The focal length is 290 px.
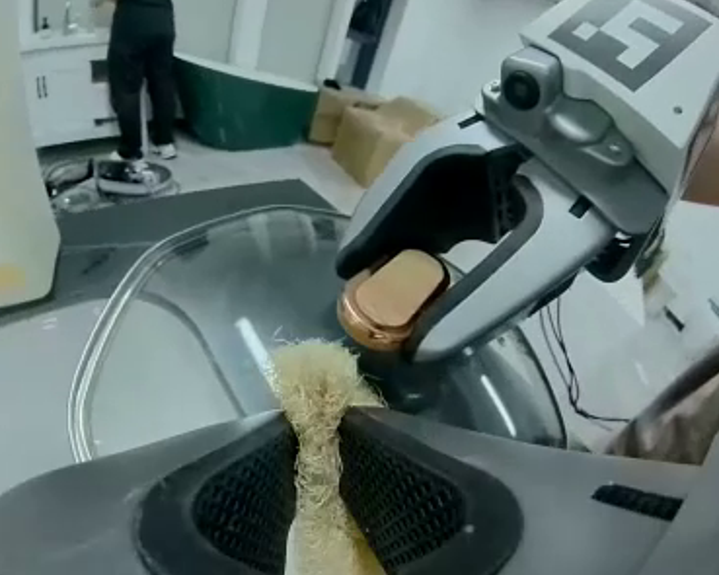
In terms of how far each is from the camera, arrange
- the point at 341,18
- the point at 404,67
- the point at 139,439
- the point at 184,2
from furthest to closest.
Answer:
the point at 404,67, the point at 341,18, the point at 184,2, the point at 139,439

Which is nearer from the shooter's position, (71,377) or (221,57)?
(71,377)

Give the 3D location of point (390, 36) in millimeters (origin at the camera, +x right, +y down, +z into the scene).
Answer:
(463, -2959, 2843)

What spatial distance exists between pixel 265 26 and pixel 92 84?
1644 mm

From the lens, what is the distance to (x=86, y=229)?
17.1 cm

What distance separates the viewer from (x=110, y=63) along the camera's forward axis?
1051 mm

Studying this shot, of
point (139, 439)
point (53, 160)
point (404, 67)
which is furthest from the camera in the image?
point (404, 67)

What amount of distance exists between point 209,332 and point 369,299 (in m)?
0.10

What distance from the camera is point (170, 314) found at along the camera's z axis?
0.516ft

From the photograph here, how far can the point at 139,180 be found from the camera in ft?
4.06

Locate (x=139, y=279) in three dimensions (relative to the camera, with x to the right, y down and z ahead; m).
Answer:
(-0.141, -0.003, 0.160)

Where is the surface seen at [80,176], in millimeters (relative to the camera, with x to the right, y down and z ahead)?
(-1482, -587, 1106)

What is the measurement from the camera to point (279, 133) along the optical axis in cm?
218.2

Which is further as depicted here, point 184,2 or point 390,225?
point 184,2

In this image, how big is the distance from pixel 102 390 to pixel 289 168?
219.1cm

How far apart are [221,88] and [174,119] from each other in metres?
0.40

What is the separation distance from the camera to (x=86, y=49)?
91.6 centimetres

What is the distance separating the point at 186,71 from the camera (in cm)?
141.7

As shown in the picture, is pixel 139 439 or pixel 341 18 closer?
pixel 139 439

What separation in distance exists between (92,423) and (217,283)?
4.42 inches

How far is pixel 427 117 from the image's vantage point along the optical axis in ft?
6.91

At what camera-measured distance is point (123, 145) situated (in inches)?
55.78

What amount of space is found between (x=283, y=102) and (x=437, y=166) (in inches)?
93.08
